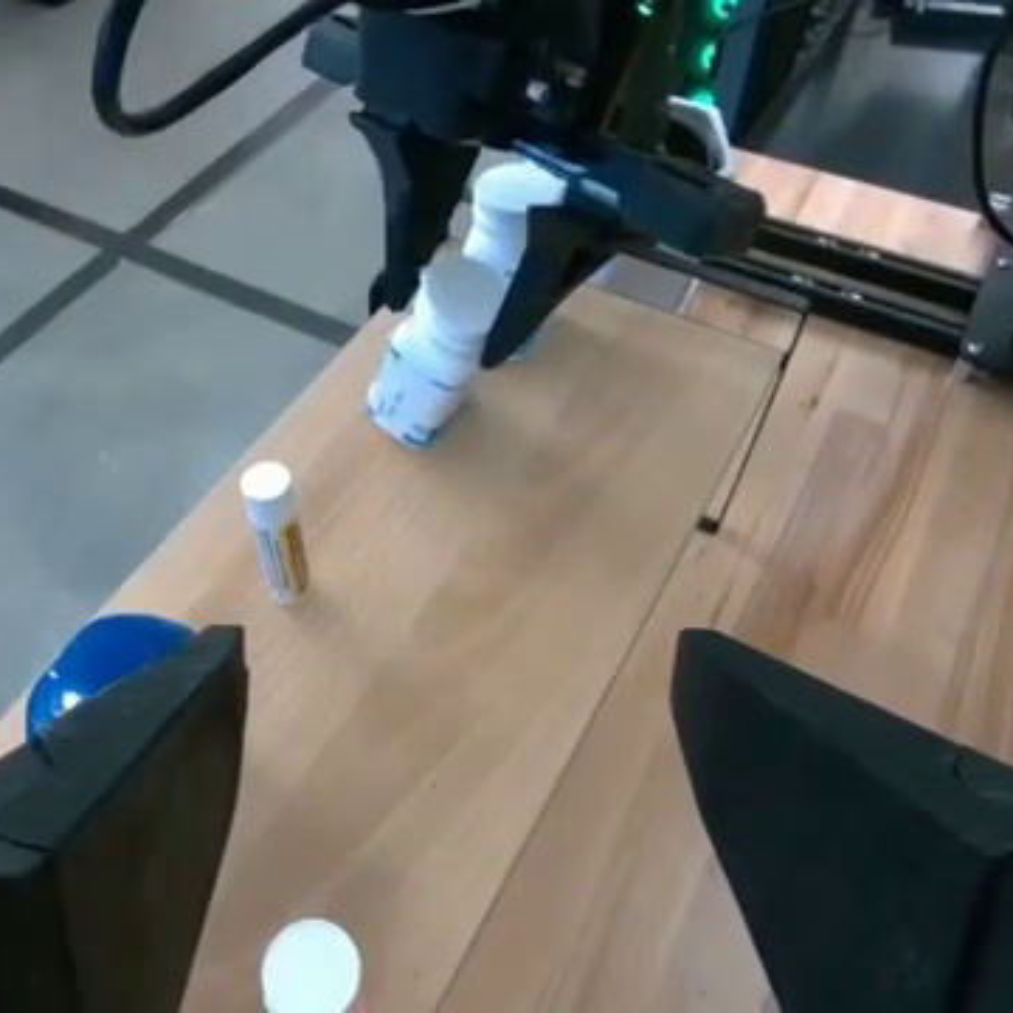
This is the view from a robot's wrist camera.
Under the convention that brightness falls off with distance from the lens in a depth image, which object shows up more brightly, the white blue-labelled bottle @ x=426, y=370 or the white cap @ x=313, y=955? The white cap
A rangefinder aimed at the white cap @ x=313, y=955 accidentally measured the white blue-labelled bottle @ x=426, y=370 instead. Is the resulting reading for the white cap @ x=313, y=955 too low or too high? Too high
